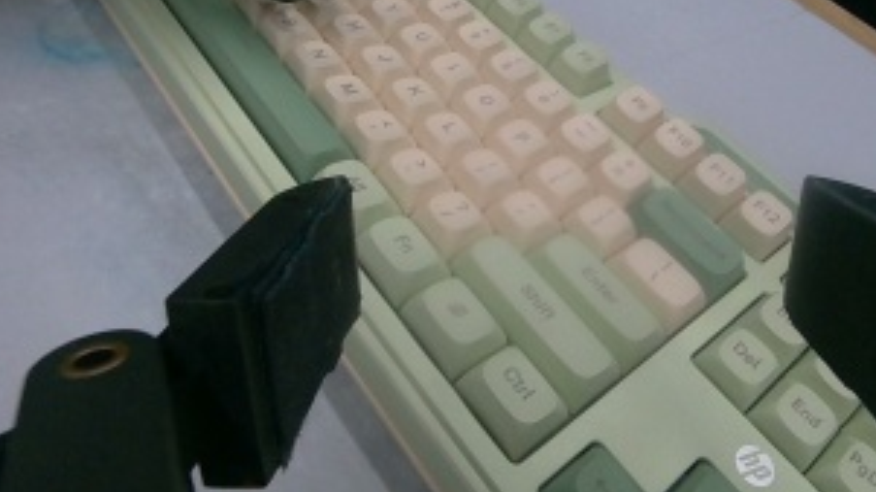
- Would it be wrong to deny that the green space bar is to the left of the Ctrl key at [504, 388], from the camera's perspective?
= yes
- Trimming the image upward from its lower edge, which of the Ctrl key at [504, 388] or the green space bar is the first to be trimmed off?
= the Ctrl key
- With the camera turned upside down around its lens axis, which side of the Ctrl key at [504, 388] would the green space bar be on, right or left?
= right
